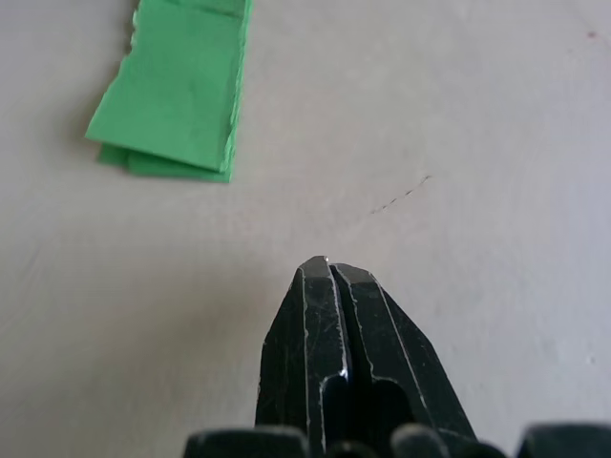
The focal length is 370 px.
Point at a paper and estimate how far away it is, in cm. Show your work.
Pixel: (164, 121)
Edges: (116, 78), (240, 92)
Apparent span = √((240 - 116)² + (92 - 78)²) = 125 px
True span ≈ 4.1 cm
Depth = focal length × true span / apparent span = 370 × 4.1 / 125 = 12.1 cm
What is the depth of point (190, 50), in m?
0.134
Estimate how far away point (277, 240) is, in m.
0.120
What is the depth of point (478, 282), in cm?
12.7
